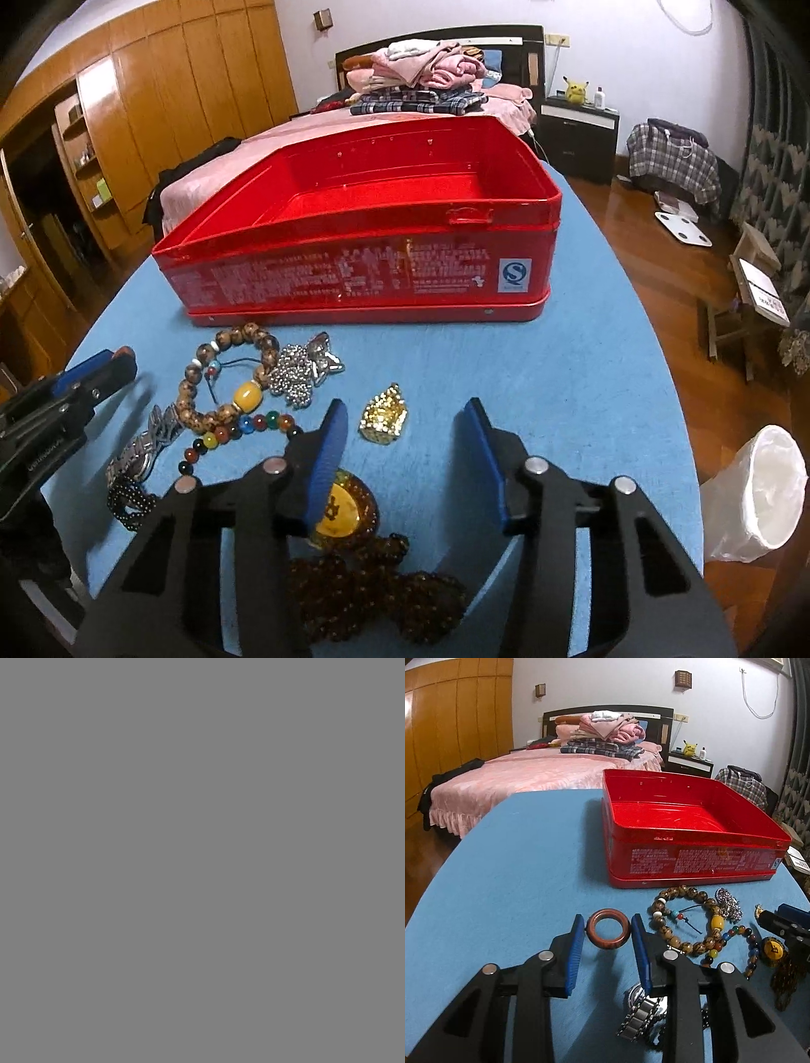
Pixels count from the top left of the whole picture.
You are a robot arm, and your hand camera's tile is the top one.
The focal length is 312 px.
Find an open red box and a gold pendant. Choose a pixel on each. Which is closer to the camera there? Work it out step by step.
Open red box: at (355, 274), depth ≈ 14.7 cm
Gold pendant: at (384, 418), depth ≈ 12.7 cm
Compare the depths: 12.7 < 14.7
Answer: gold pendant
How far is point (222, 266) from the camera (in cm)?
15.2
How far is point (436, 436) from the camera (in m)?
0.124
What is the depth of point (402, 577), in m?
0.079
